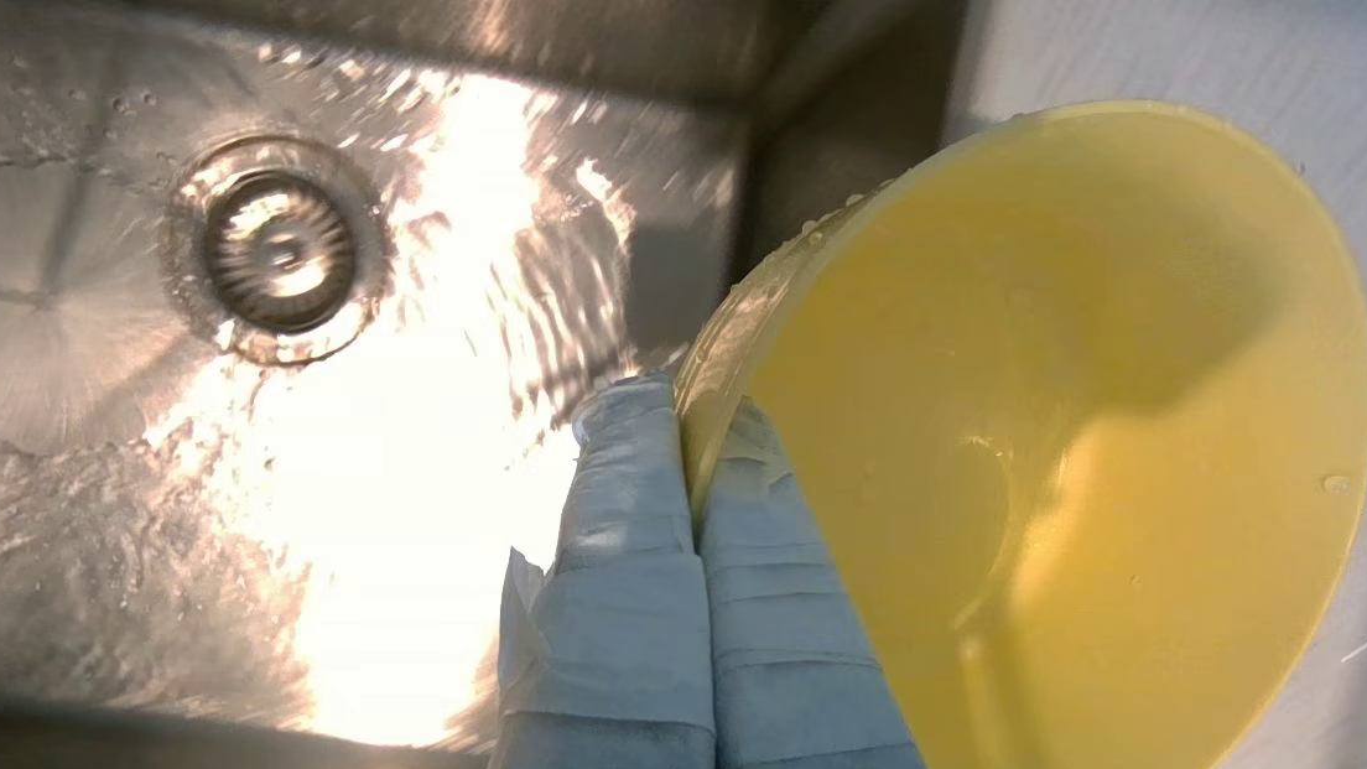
Planning a pinch grasp on the drain located at [276, 258]: how wide is it?
A: 0.120 m B: 0.029 m C: 0.243 m D: 0.059 m
Answer: A: 0.120 m
Estimate how far from the lens the drain located at [276, 258] is.
A: 0.240 m B: 0.439 m
Answer: B: 0.439 m
